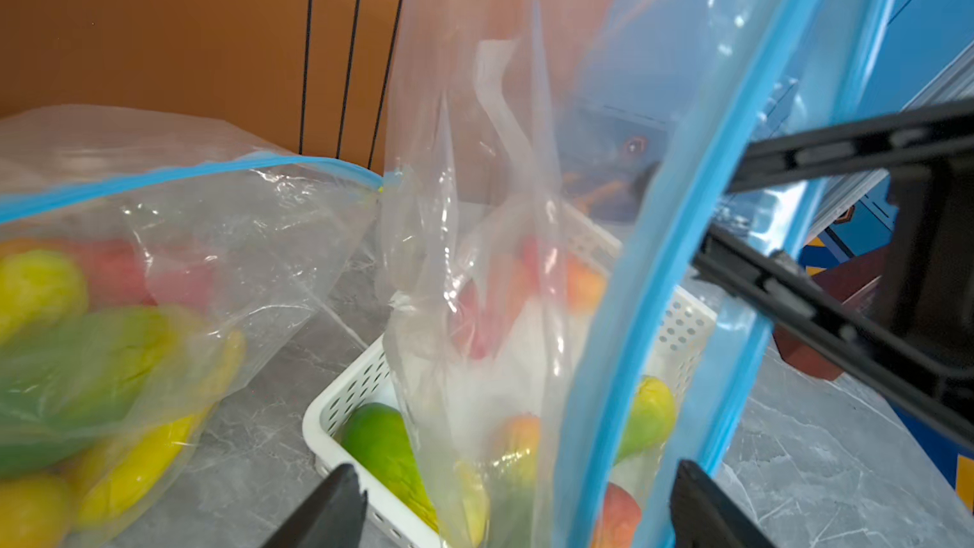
1. The gripper must shift which way to line up with the bag at <120, 311>, left or right? Return JSON.
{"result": "left"}
2. How far ahead of the fingertips, along the approach axis, is the bag at <120, 311> in cm? Return JSON.
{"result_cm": 11.7}
